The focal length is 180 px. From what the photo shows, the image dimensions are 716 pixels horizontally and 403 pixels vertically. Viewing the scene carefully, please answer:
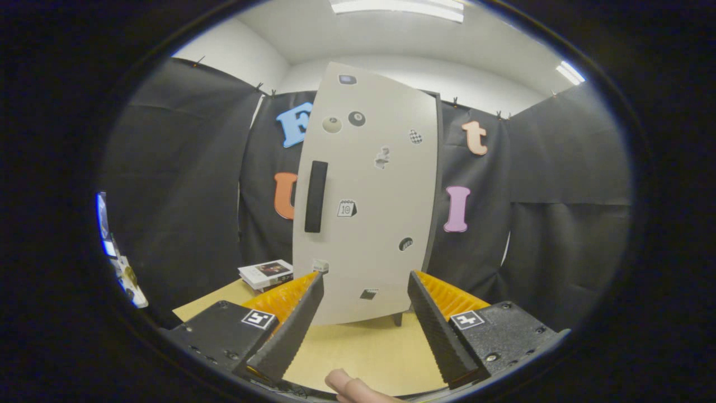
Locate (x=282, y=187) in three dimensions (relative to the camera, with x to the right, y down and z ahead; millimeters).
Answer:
(-480, -146, 1002)

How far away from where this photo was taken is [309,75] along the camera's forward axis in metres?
1.355

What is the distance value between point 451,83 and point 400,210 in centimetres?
156.5

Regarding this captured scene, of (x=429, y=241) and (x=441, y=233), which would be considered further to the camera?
(x=441, y=233)

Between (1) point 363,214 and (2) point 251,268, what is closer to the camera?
(1) point 363,214

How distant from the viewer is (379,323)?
58.2cm

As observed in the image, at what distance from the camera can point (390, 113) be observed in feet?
1.287

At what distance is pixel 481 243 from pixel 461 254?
0.164 metres

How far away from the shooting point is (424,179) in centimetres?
46.2

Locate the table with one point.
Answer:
(358, 350)

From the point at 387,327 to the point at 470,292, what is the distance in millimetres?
862

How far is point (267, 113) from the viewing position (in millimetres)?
1024

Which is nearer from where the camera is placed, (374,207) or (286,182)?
(374,207)

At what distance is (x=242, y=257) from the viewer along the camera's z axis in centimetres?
102.3

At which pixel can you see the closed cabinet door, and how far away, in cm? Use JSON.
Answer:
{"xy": [368, 196], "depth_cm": 39.2}

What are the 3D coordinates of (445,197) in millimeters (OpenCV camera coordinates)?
(480, -74, 1006)

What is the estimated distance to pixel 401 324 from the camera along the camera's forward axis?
569mm

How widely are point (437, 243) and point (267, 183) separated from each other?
1117 mm

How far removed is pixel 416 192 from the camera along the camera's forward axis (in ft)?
1.493
